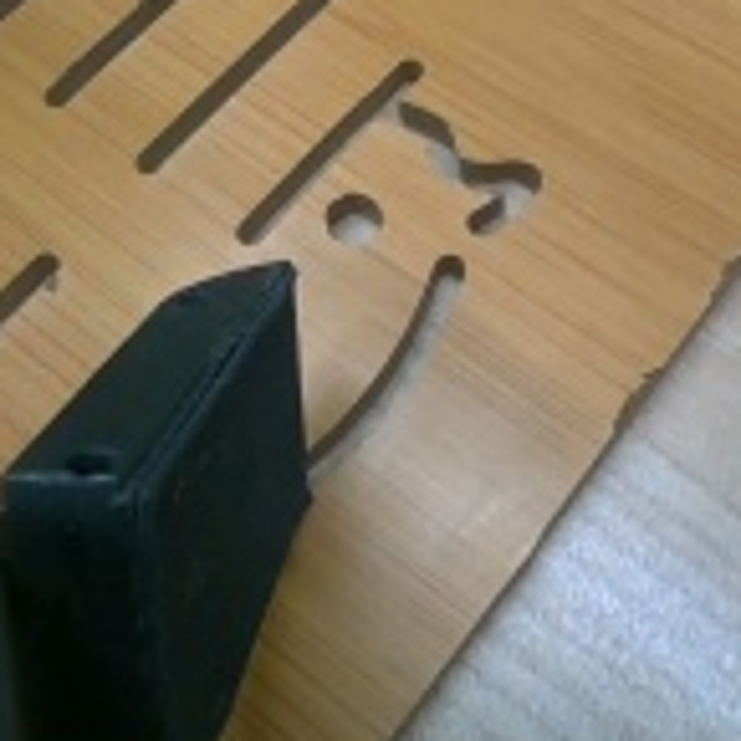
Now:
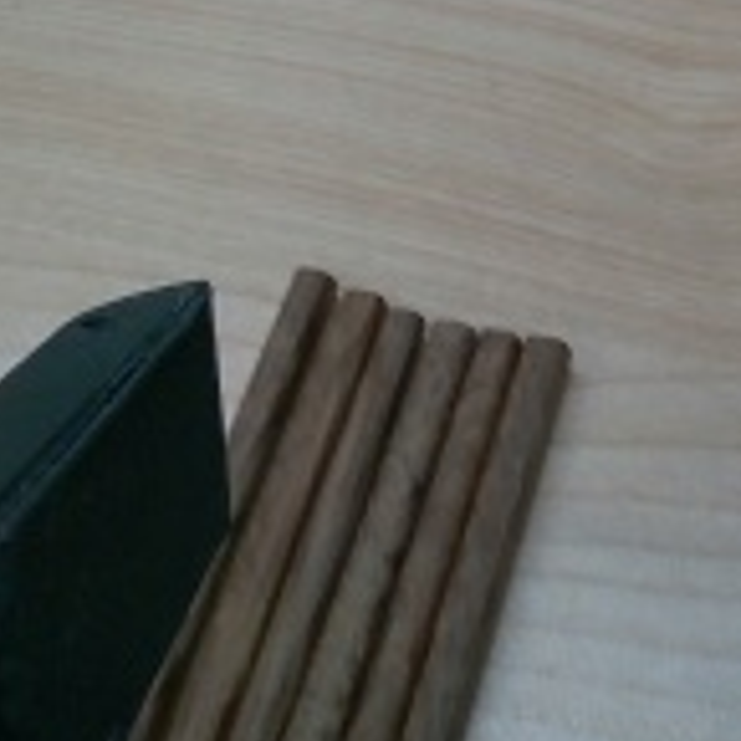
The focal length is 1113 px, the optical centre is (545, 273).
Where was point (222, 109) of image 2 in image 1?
out of view
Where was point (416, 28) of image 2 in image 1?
out of view
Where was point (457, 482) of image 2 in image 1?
out of view
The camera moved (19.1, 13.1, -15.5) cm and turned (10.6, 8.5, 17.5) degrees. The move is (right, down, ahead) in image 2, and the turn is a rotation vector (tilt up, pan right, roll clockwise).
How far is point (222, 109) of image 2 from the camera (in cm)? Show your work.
Match in image 1: out of view, so can't triangulate
Estimated depth ≈ 20.5 cm
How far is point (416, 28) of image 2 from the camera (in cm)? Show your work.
Match in image 1: out of view, so can't triangulate
Estimated depth ≈ 21.6 cm
